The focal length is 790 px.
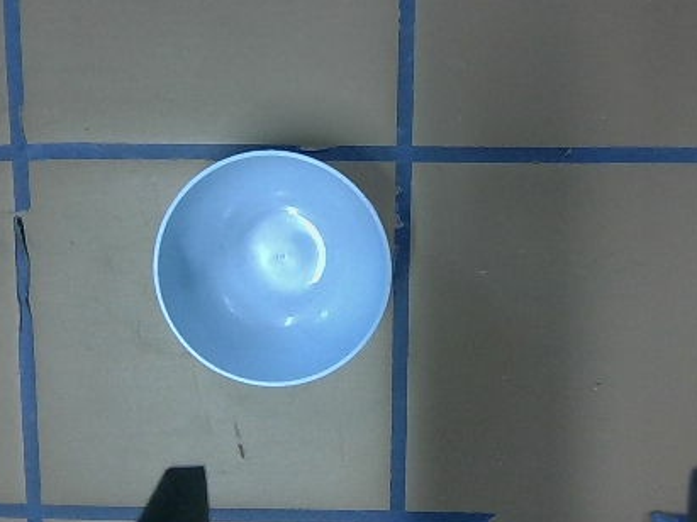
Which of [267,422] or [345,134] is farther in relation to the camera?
[267,422]

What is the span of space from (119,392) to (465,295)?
23.6 cm

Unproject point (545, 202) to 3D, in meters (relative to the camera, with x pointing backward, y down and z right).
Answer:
(-0.489, -0.037, 0.123)

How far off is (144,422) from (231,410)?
0.191ft

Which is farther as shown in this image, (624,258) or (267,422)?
(267,422)

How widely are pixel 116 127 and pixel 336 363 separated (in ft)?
0.666

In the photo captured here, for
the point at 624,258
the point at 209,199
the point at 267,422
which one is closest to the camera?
the point at 209,199

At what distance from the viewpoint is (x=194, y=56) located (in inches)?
19.06

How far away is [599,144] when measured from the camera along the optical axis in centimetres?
48.2

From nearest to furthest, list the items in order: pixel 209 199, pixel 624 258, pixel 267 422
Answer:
pixel 209 199
pixel 624 258
pixel 267 422

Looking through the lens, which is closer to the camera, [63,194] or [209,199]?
[209,199]

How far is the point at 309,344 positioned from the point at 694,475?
34.9 cm

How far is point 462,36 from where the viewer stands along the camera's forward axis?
1.556 ft

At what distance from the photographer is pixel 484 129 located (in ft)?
1.587

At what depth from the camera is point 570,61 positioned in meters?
0.474

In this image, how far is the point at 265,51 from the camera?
48.2cm

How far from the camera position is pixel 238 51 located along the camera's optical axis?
0.482 m

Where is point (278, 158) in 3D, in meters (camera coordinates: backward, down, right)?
(-0.447, -0.059, -0.040)

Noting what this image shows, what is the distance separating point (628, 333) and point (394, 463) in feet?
0.569

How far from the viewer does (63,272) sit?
51.2 centimetres

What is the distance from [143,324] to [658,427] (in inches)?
13.42

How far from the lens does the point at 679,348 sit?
50.1cm

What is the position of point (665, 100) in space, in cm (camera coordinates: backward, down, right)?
(-47.5, -9.8, 19.4)
